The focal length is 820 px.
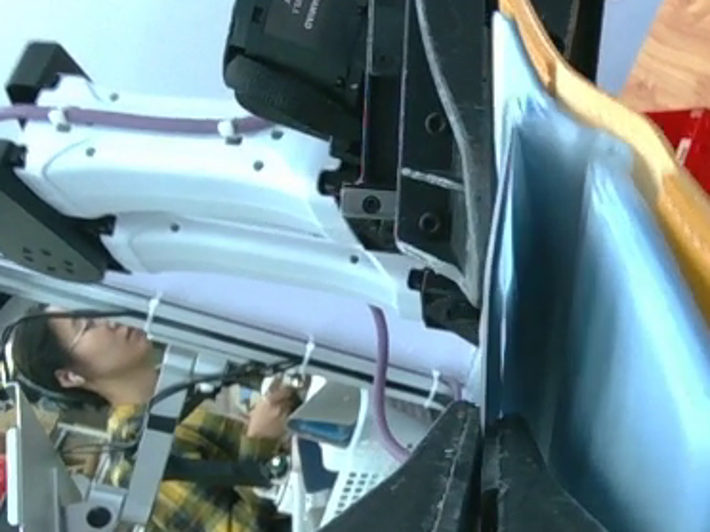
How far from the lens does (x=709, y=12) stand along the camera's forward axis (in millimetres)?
574

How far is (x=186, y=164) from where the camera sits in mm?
437

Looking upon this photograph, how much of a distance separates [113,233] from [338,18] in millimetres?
248

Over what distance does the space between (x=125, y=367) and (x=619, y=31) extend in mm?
1086

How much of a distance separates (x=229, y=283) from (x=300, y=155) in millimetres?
468

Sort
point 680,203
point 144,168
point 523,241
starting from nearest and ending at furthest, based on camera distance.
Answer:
point 680,203 → point 523,241 → point 144,168

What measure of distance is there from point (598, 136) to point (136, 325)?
0.793 meters

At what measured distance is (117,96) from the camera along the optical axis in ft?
1.543

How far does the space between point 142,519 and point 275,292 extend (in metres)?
0.290

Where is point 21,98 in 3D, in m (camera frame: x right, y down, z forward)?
(-0.175, -0.089, 0.491)

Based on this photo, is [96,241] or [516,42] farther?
[96,241]

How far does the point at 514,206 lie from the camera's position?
0.135 m

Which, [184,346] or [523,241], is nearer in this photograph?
[523,241]

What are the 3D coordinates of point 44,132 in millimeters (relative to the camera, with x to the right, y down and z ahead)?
(-156, -68, 469)

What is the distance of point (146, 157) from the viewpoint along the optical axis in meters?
0.446

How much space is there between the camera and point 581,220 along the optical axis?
0.123 metres

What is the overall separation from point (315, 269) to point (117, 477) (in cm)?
54.1

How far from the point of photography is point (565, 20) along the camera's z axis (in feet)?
0.752

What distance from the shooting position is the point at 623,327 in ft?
0.344

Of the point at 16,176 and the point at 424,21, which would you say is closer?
the point at 424,21

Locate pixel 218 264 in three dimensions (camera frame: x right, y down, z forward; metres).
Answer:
(-0.080, 0.000, 0.527)

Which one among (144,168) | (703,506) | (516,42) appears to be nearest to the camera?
(703,506)

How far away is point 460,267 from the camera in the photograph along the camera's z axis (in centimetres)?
23.3
